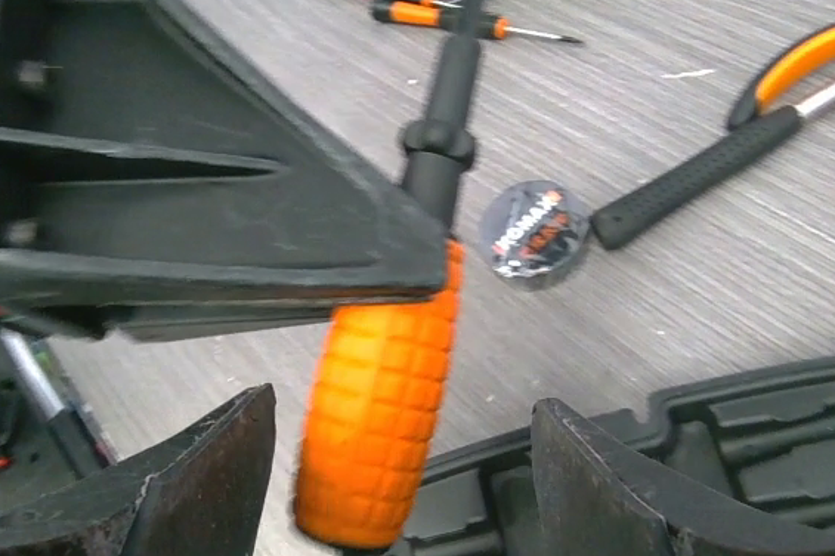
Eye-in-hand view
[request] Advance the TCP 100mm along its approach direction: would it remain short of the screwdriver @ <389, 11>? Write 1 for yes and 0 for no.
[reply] 1
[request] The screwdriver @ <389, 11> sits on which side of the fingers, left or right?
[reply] left
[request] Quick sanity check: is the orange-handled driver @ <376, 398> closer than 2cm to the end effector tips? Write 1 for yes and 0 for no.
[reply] 0
